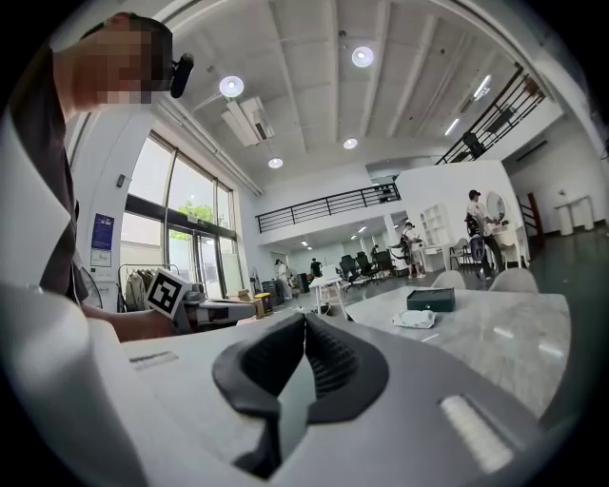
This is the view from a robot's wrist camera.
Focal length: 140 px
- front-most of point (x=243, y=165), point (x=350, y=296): point (x=350, y=296)
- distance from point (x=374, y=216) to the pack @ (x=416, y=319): 5.69 m
